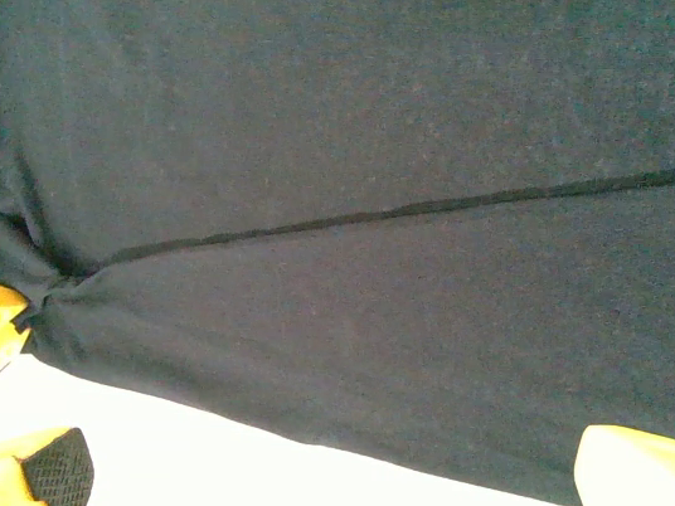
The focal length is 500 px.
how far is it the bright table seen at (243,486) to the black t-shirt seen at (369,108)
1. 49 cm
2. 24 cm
2. 24 cm
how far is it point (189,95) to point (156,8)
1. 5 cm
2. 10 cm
1. 5 cm
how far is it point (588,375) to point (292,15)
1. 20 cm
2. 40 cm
1. 20 cm
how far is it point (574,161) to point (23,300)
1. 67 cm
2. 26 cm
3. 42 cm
3. 42 cm
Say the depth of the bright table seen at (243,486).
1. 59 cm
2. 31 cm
2. 31 cm
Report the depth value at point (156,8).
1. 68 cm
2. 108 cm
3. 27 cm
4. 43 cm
3. 27 cm
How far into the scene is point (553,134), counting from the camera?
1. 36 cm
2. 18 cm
2. 18 cm
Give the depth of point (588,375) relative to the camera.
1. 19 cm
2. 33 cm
1. 19 cm
